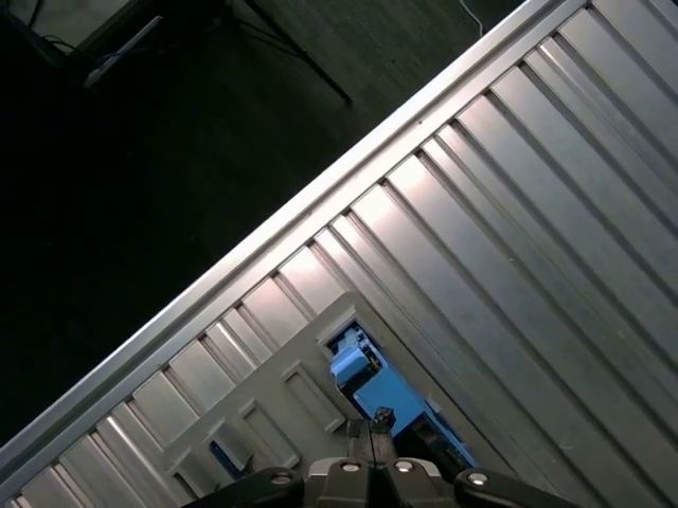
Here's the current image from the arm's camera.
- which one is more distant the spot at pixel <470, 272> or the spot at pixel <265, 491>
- Comparing the spot at pixel <470, 272> with the spot at pixel <265, 491>, the object at greater depth is the spot at pixel <470, 272>.
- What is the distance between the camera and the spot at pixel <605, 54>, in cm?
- Measured from the camera, the spot at pixel <605, 54> is 35.5cm away.
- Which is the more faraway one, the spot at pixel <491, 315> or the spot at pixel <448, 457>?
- Comparing the spot at pixel <448, 457> and the spot at pixel <491, 315>, the more distant object is the spot at pixel <491, 315>.
